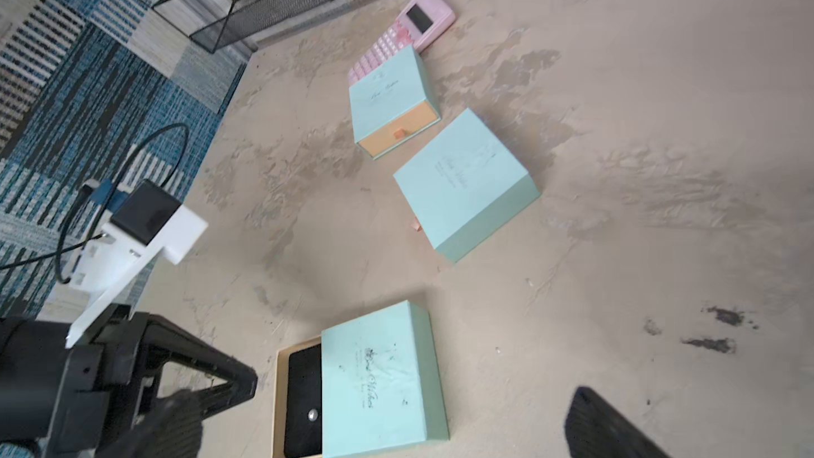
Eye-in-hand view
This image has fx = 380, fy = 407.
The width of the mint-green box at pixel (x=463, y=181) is 91 mm.
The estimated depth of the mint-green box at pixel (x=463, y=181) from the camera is 319 mm.
